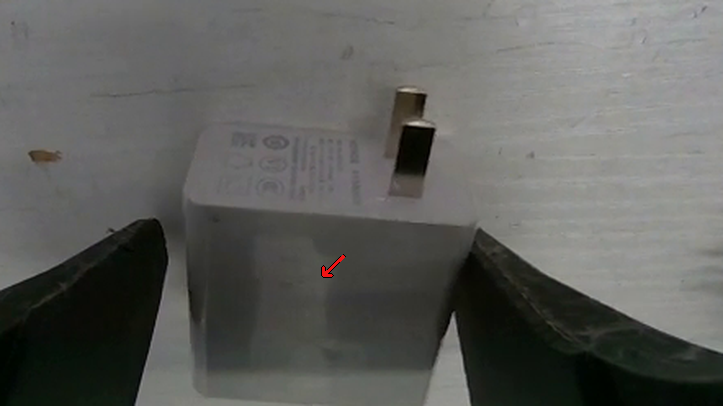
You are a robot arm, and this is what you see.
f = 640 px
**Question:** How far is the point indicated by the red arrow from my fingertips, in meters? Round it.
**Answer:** 0.03

